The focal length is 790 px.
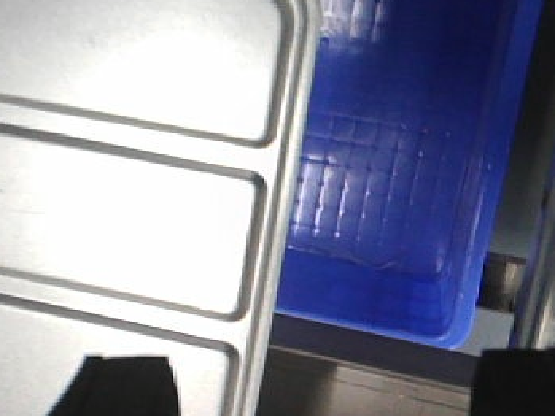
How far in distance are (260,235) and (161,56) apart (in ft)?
0.152

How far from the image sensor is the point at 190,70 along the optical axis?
6.92 inches

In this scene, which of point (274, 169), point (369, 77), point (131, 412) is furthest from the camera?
point (369, 77)

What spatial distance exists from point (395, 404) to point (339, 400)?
0.017 meters

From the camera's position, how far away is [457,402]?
0.206m

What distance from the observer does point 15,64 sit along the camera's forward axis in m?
0.183

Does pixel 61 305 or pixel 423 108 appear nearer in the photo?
pixel 61 305

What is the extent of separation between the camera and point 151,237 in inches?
7.31

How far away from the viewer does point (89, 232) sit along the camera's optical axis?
187mm

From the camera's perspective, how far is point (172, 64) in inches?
6.95

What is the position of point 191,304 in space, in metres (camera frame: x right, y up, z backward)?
(-0.020, -0.022, -0.184)

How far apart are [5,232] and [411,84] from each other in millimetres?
525

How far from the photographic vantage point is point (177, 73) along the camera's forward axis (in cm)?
17.7

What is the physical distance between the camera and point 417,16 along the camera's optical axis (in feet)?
2.159

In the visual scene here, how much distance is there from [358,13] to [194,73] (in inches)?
20.19

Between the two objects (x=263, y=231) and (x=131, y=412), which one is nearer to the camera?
(x=131, y=412)

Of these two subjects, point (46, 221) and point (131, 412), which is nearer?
point (131, 412)

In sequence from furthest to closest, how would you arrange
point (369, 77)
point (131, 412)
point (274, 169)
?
point (369, 77) → point (274, 169) → point (131, 412)

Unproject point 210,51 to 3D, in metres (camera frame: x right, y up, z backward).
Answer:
(-0.015, 0.035, -0.174)

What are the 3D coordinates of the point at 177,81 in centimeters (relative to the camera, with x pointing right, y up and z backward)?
(-2.2, 2.8, -17.7)

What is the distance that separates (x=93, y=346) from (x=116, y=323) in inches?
0.48

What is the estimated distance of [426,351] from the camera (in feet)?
0.706
